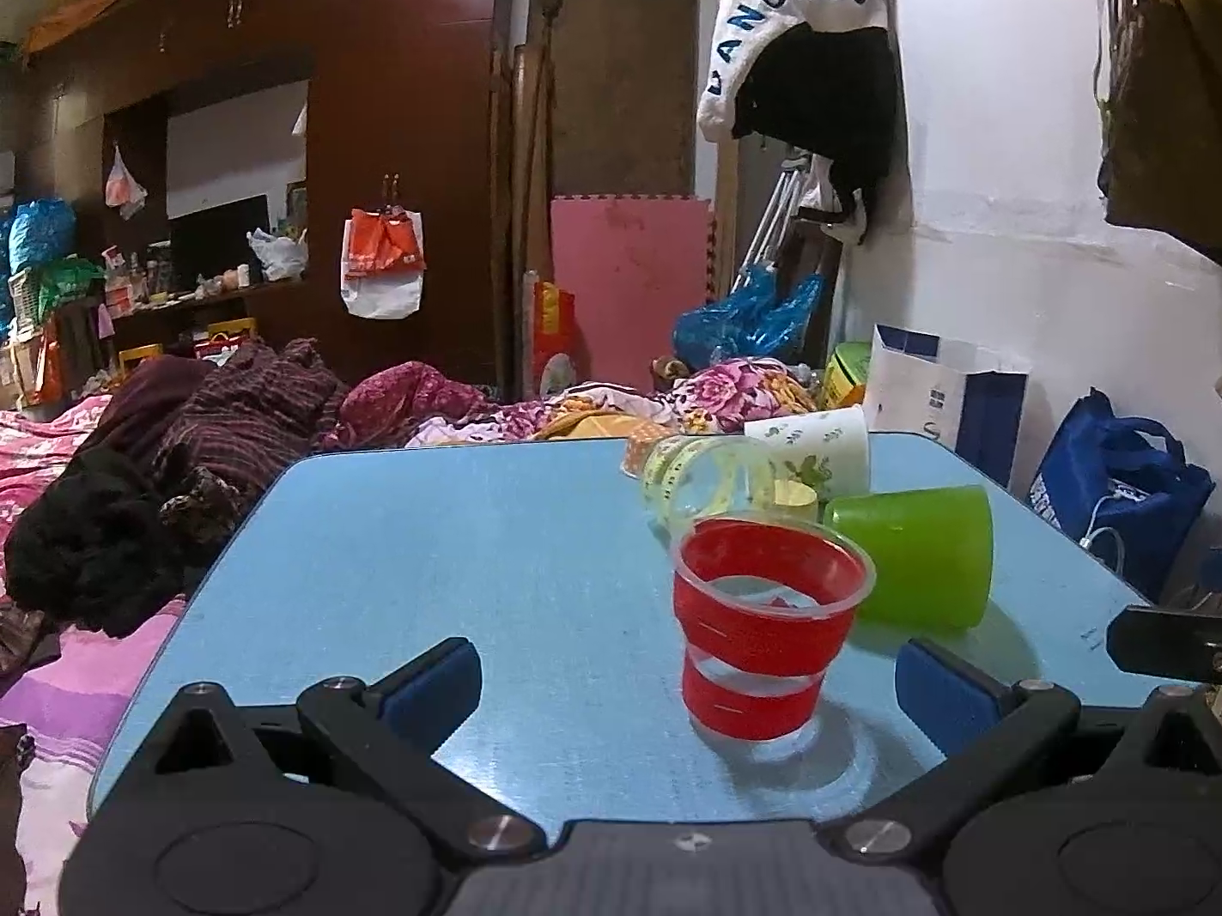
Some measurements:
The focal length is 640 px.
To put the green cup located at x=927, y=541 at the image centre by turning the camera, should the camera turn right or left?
Right.

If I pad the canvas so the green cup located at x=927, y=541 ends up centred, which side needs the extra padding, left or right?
Right.

